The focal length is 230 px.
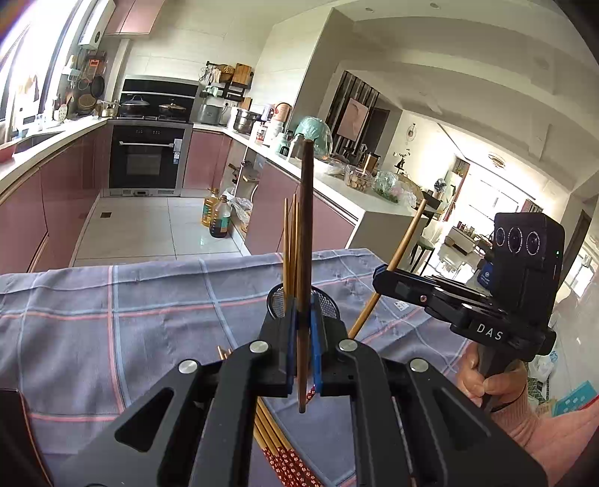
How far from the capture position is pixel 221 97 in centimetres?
223.3

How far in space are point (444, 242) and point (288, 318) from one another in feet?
16.708

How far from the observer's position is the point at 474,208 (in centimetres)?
505.2

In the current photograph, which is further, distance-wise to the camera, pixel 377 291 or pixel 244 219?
pixel 244 219

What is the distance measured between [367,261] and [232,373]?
23.93 inches

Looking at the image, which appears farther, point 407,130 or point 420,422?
point 407,130

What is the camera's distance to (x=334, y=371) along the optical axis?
71mm

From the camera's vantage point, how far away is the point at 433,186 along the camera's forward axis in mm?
5760

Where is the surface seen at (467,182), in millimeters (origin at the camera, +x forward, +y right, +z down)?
(5475, 5029, -1797)

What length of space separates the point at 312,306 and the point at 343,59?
3.688m

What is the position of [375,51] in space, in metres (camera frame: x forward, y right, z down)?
(2.010, 0.913, -2.354)

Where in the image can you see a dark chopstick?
(306, 240)

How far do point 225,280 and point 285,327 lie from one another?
0.317 m

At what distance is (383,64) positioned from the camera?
213.9 centimetres

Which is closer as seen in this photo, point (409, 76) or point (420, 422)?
point (420, 422)

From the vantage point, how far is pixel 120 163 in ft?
5.283

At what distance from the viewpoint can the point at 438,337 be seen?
41.6 cm

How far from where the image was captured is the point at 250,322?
0.331 metres
